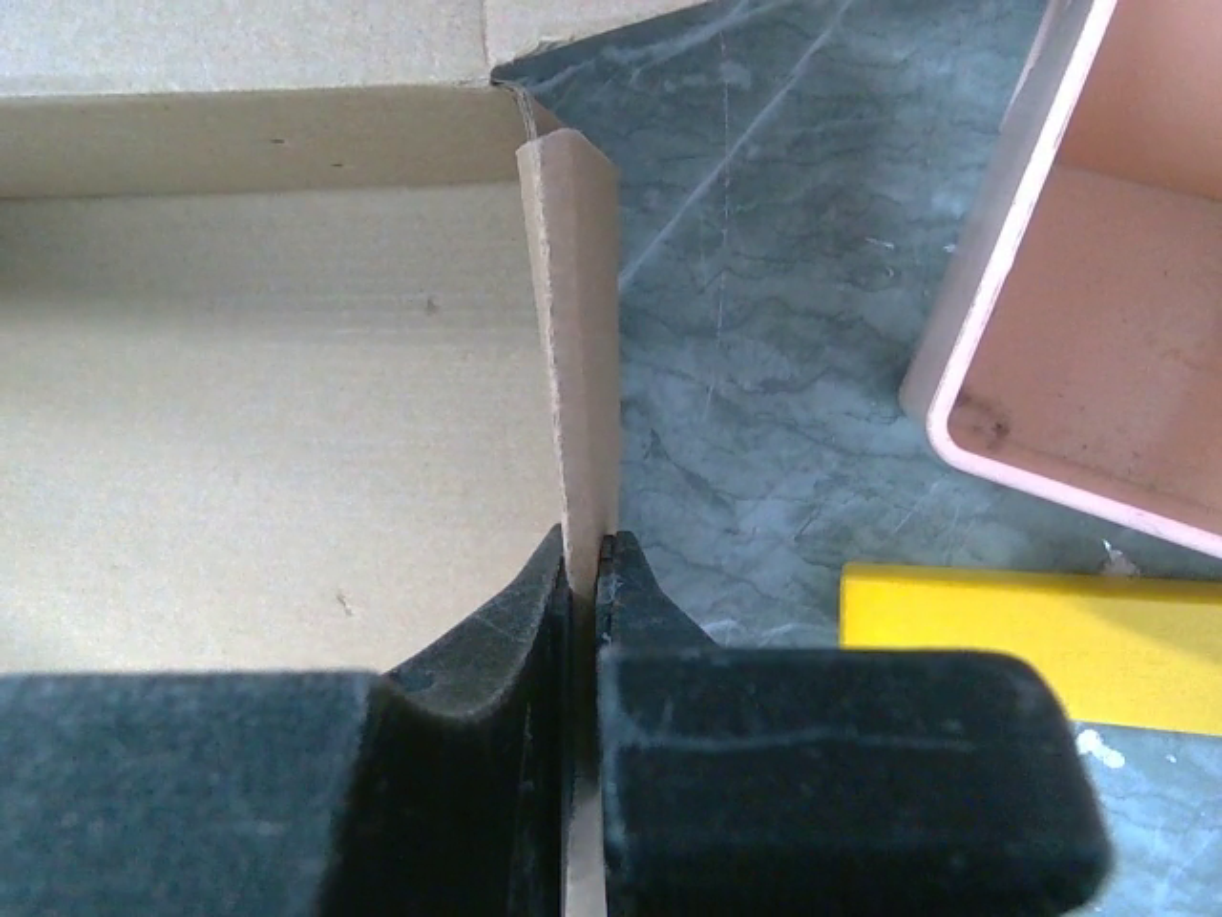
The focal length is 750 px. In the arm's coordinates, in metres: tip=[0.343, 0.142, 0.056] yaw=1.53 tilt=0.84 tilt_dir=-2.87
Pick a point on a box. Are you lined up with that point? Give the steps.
Box: at (1062, 381)
Spot straight below the gripper: (671, 502)
Error right in the picture ≈ 0.087 m
Error up in the picture ≈ 0.032 m
Picture right, in the arm's axes = (cos(yaw), sin(yaw)) = (cos(1.53), sin(1.53)) = (0.041, 0.999)
Picture up, in the arm's axes = (-sin(yaw), cos(yaw)) = (-0.999, 0.041)
Move = error right × picture right + error up × picture up = 0.087 × (0.041, 0.999) + 0.032 × (-0.999, 0.041) = (-0.028, 0.088) m
Goal = tip + move = (0.343, 0.142) + (-0.028, 0.088) = (0.315, 0.230) m
Length of the move = √((-0.028)² + 0.088²) = 0.092 m
Lined up (within 0.02 m)? 0.092 ≥ 0.02, so no
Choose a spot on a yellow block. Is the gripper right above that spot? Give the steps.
Yellow block: at (1127, 650)
Spot straight below the gripper: (671, 502)
Error right in the picture ≈ 0.100 m
Error up in the picture ≈ -0.023 m
Picture right, in the arm's axes = (cos(yaw), sin(yaw)) = (cos(1.53), sin(1.53)) = (0.041, 0.999)
Picture up, in the arm's axes = (-sin(yaw), cos(yaw)) = (-0.999, 0.041)
Move = error right × picture right + error up × picture up = 0.100 × (0.041, 0.999) + (-0.023) × (-0.999, 0.041) = (0.027, 0.099) m
Goal = tip + move = (0.343, 0.142) + (0.027, 0.099) = (0.370, 0.241) m
Length of the move = √(0.027² + 0.099²) = 0.103 m
Lined up (within 0.02 m)? 0.103 ≥ 0.02, so no
